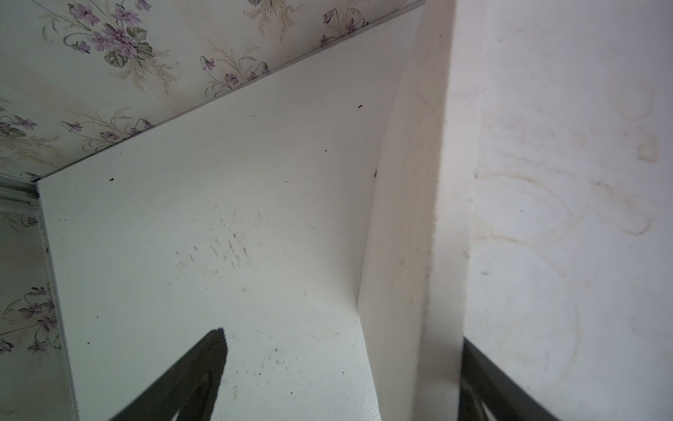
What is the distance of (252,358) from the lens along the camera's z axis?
1.099ft

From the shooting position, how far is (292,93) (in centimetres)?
41.1

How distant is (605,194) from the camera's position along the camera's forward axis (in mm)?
114

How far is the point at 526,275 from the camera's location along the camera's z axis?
10.9cm

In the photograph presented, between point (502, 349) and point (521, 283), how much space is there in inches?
1.13

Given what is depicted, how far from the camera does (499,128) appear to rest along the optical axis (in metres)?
0.124

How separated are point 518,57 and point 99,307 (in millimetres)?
561

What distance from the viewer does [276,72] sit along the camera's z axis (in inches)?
16.56

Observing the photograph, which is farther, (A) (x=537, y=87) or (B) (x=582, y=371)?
(A) (x=537, y=87)

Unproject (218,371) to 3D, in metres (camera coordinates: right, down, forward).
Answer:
(-0.043, 0.058, 0.089)

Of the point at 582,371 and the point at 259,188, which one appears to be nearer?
the point at 582,371

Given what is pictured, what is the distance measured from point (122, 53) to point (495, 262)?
18.92 inches

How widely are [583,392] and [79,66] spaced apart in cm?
55.6

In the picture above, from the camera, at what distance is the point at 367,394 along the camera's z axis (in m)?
0.319

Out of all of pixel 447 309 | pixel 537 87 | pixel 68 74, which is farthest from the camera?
pixel 68 74

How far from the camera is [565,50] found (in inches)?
5.09

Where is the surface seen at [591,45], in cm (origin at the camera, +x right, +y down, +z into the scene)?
(14.2, -8.3, 12.9)

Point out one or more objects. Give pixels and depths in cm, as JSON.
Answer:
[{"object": "table", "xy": [182, 218], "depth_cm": 38.0}]
